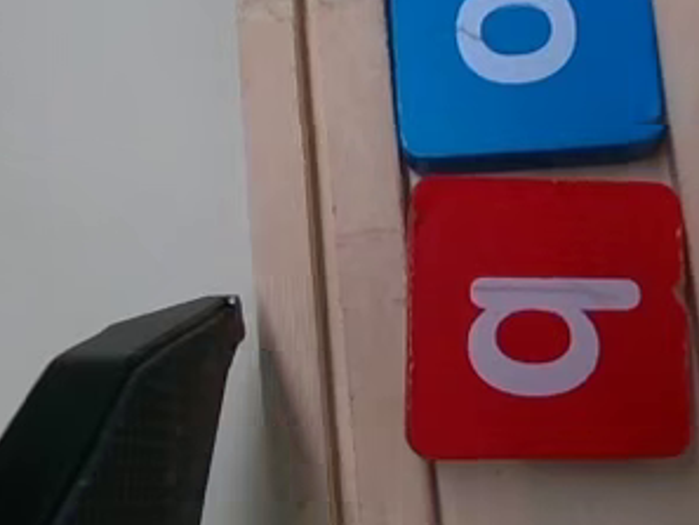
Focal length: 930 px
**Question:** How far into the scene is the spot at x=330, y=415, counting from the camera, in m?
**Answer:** Roughly 0.118 metres from the viewpoint.

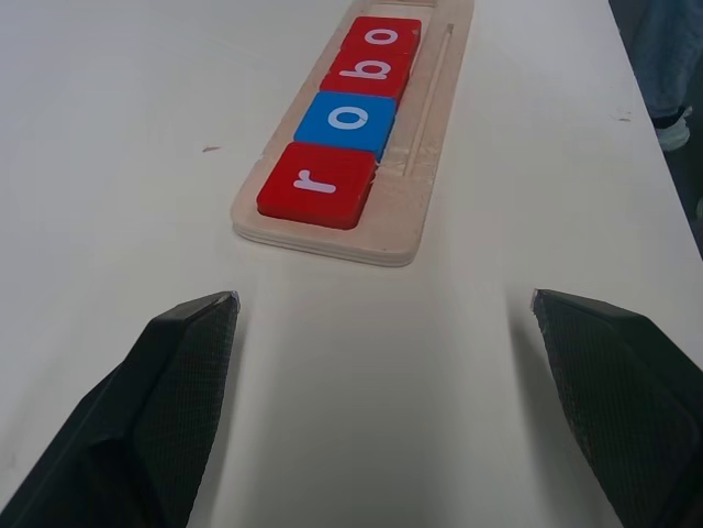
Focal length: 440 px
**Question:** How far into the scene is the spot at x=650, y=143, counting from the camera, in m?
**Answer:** Roughly 0.164 metres from the viewpoint.

